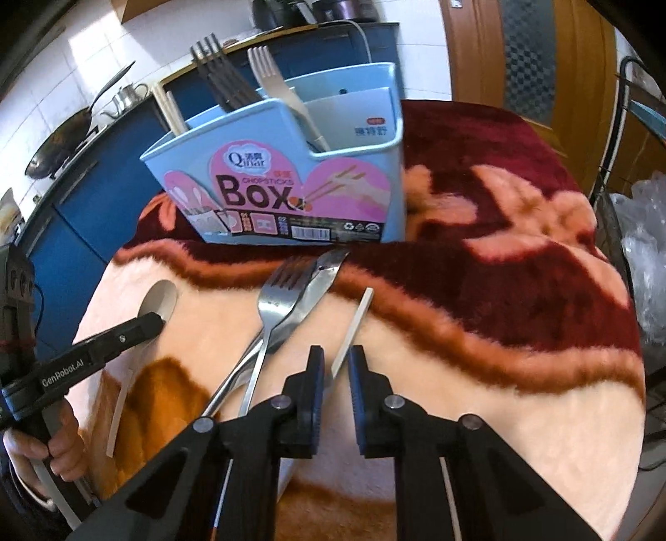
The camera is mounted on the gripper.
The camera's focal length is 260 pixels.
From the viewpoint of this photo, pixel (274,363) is 133 mm away.
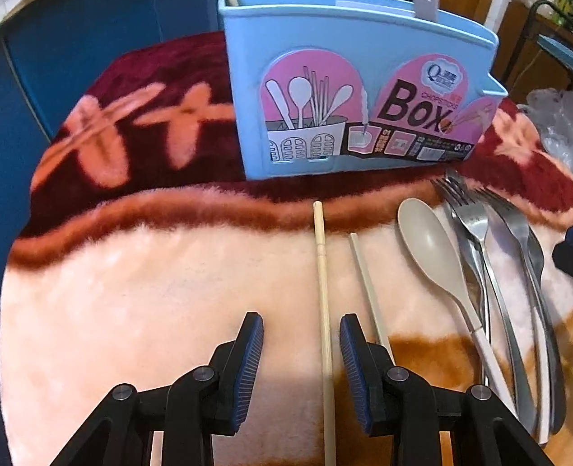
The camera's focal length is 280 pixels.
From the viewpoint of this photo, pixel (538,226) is 153 mm away.
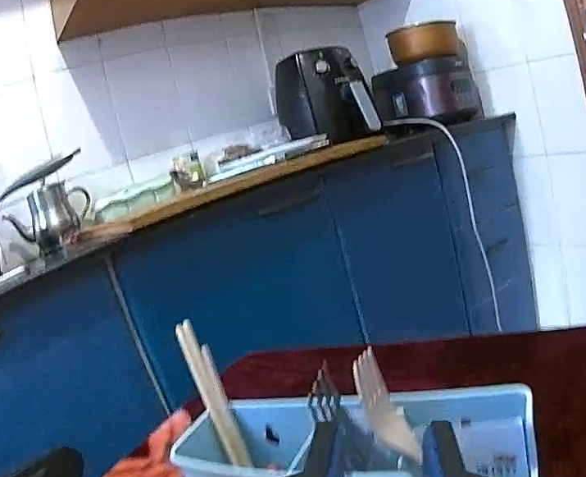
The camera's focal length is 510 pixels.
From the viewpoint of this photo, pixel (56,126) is 1183 mm away.
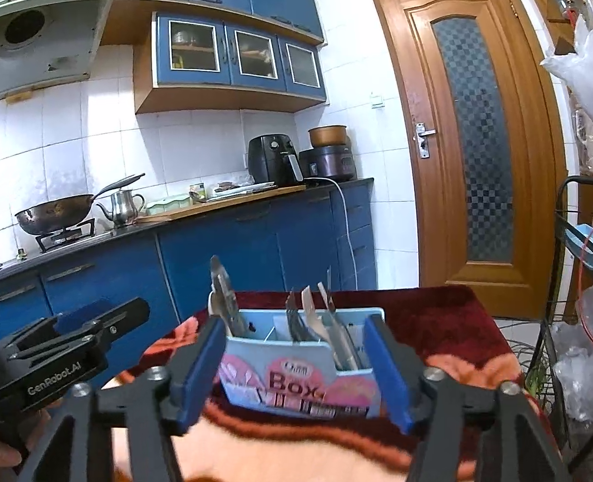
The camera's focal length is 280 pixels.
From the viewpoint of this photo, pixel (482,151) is 1069 mm away.
